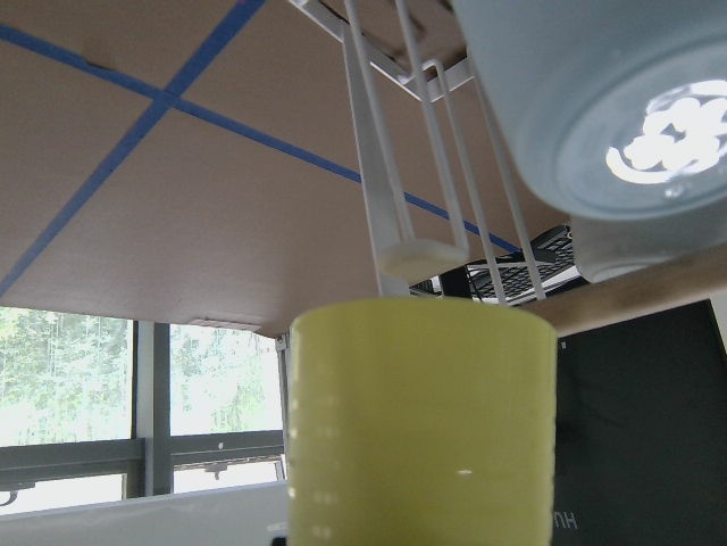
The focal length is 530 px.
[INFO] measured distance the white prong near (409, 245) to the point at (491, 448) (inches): 2.2
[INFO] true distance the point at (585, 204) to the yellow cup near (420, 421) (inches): 2.2
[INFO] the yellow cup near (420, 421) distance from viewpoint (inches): 4.0
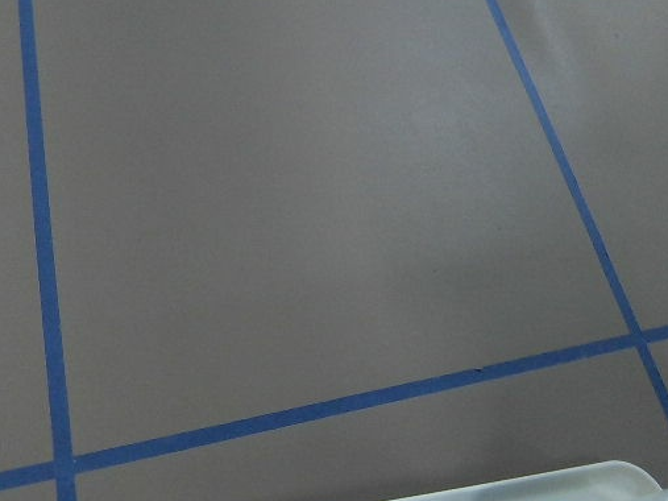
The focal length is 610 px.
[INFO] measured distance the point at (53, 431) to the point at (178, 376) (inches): 3.0
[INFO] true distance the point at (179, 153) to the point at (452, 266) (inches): 8.4
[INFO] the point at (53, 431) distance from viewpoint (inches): 13.8
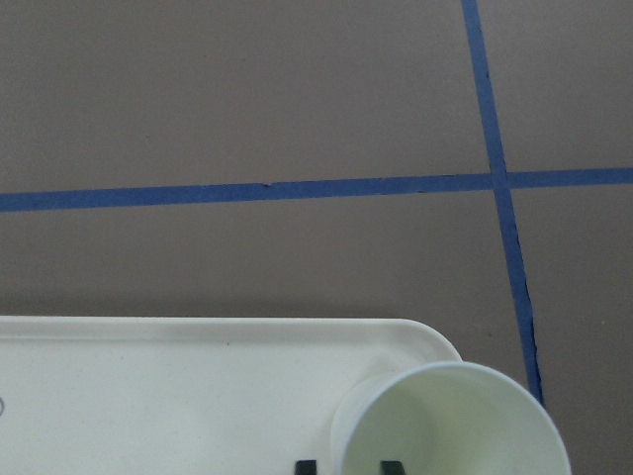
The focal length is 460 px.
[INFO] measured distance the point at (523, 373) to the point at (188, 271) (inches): 7.1
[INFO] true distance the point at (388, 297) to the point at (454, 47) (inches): 6.3
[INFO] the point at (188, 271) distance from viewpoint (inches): 9.2
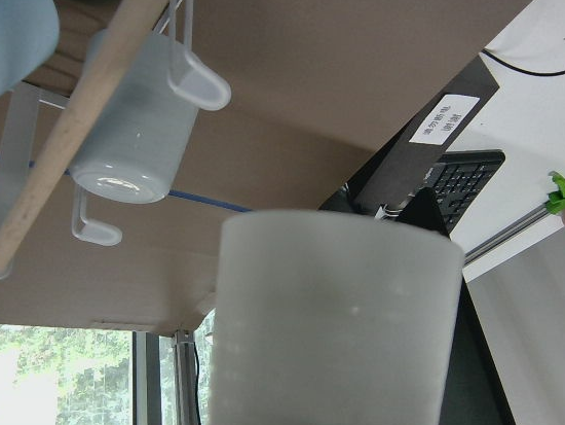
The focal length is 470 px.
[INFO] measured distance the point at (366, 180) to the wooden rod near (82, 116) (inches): 19.9
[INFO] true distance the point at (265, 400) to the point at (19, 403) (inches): 84.9
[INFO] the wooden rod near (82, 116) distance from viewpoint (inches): 7.1
